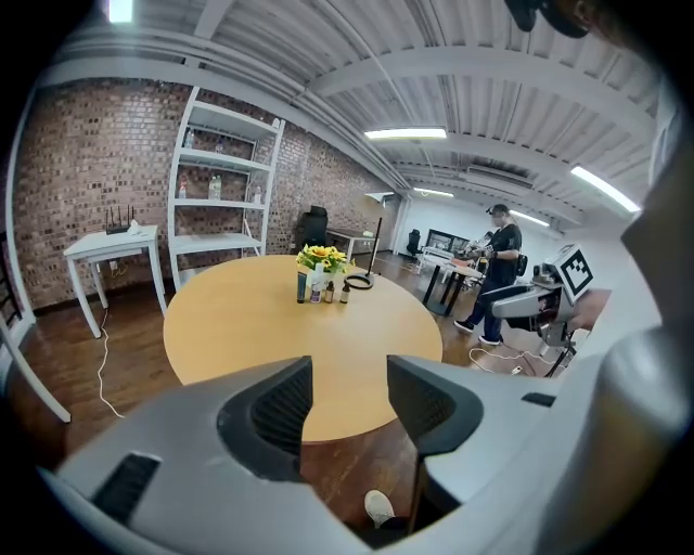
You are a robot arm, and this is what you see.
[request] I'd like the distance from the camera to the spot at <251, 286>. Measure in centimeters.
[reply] 56.9 centimeters
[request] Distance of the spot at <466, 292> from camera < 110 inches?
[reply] Nope
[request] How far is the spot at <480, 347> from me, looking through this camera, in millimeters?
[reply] 1661 millimeters
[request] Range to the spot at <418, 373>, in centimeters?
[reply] 8.0 centimeters
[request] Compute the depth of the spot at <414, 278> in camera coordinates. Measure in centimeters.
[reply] 390.7 centimeters
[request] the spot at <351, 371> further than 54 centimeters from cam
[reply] Nope
